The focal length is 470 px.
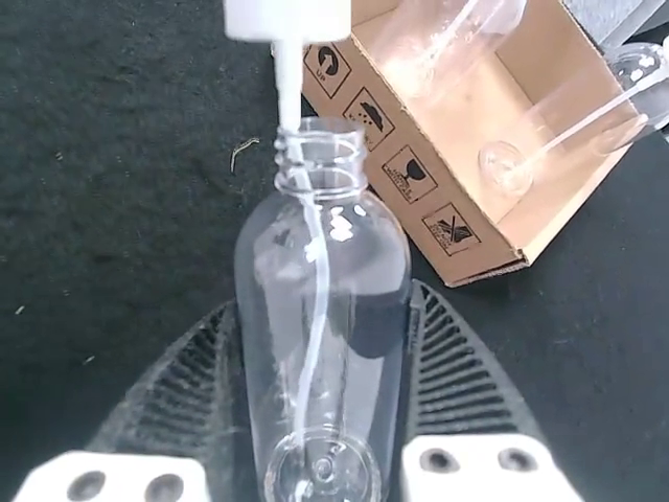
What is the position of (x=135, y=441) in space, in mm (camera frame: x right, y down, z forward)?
(-33, 34, 82)

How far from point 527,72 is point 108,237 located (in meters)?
0.263

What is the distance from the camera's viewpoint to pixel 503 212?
26.9cm

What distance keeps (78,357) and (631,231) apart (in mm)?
329

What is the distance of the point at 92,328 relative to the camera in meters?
0.170

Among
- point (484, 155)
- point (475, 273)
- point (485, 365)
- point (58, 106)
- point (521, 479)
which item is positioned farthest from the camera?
point (484, 155)

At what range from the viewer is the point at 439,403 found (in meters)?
0.090

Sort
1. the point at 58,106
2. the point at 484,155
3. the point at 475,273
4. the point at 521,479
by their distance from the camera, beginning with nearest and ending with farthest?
the point at 521,479 → the point at 58,106 → the point at 475,273 → the point at 484,155

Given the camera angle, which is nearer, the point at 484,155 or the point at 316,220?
the point at 316,220

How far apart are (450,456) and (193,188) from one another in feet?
0.514

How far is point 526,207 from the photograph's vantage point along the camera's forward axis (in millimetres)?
254

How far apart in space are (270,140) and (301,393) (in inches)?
5.46

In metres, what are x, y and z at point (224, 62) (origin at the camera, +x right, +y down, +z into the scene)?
(-0.050, -0.087, 0.227)

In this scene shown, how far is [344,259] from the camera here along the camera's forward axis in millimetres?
107

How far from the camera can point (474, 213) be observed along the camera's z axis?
0.654 ft

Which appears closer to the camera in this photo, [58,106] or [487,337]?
[58,106]

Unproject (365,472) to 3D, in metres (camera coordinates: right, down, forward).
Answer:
(0.009, 0.058, 0.122)

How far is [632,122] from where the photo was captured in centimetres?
21.9

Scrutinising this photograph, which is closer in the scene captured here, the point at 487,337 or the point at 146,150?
the point at 146,150

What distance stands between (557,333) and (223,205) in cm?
19.1

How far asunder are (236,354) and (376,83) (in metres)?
0.131

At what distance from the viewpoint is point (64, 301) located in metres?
0.169

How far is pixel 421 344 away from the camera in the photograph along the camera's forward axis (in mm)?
108
